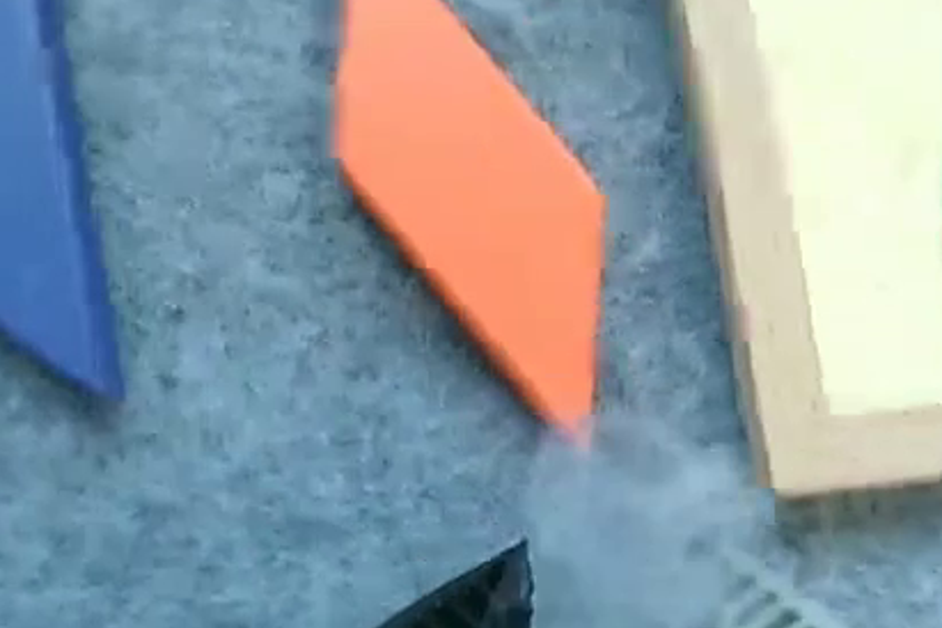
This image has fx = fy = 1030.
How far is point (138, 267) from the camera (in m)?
0.14
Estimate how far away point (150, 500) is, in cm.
13.3
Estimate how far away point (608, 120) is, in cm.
14.1
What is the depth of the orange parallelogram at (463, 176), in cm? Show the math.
True size ≈ 2.4 cm
Edge pixels: (392, 235), (537, 116)
Size in pixels = √((537 - 392)² + (235 - 116)²) = 188 px
Depth = focal length × true size / size in pixels = 1030 × 2.4 / 188 = 13.1 cm
